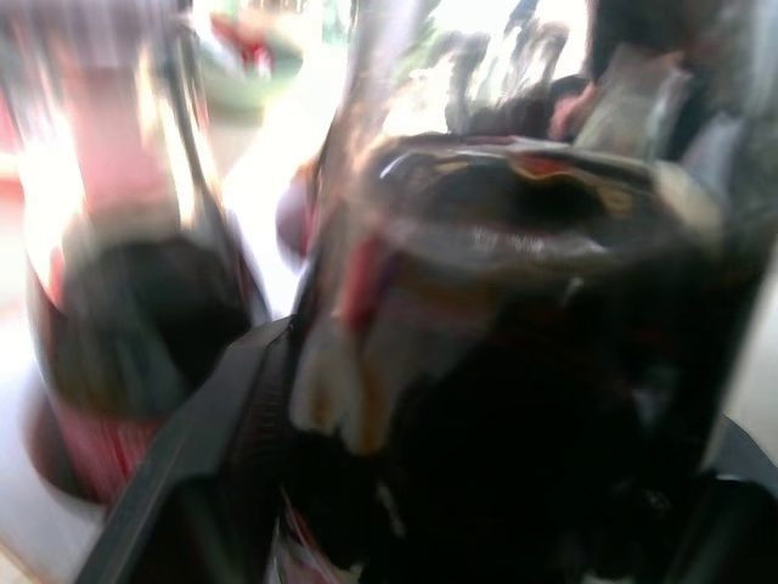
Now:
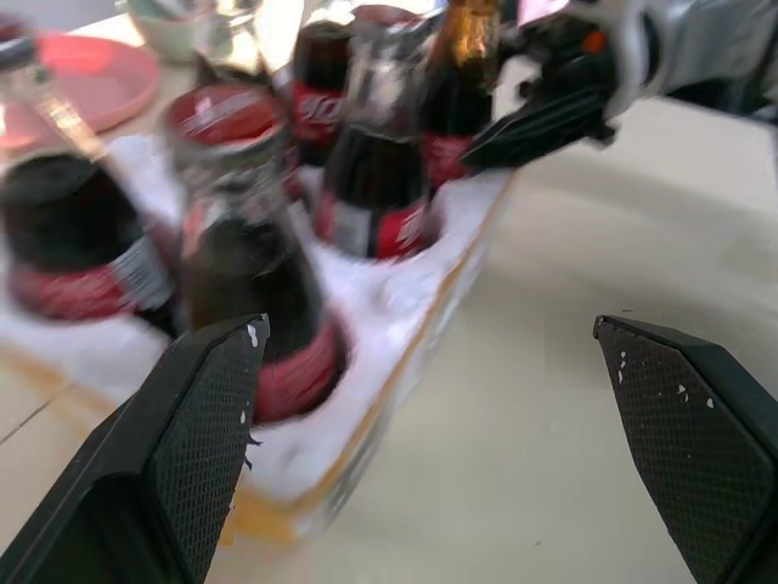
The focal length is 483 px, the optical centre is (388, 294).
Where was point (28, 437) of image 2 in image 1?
out of view
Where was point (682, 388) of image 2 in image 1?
on the gripper
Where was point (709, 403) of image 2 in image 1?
on the gripper
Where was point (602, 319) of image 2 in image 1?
on the gripper
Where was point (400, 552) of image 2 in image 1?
out of view
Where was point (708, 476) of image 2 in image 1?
on the gripper
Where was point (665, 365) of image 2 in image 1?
on the gripper
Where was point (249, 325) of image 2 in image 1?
on the gripper
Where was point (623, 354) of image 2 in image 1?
on the gripper
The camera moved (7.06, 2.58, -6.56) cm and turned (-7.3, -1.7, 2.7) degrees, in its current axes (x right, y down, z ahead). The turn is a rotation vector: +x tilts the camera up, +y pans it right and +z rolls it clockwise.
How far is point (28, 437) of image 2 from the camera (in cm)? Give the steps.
Match in image 1: out of view, so can't triangulate
Depth by eye ≈ 23.3 cm
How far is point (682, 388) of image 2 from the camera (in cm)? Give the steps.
Match in image 1: it moves with the camera, so can't triangulate
Depth by eye ≈ 7.3 cm
